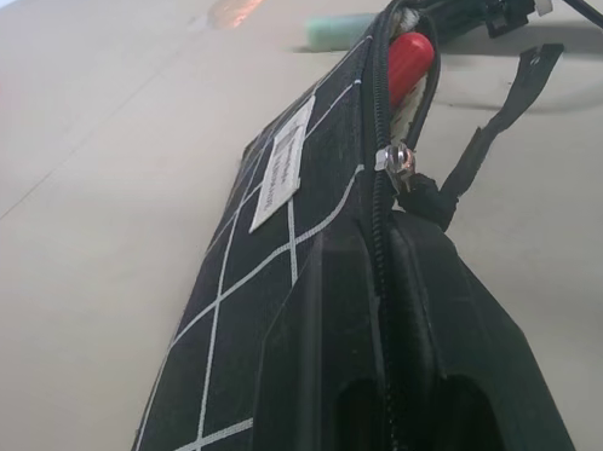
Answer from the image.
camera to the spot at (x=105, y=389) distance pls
Maybe 199 mm.
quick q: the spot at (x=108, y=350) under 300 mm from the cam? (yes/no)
yes
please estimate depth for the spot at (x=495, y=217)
I'd estimate 221 mm.
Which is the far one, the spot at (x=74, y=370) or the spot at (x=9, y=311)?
The spot at (x=9, y=311), I'd say.
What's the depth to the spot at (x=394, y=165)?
Around 99 mm.
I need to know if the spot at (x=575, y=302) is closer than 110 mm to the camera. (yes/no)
no
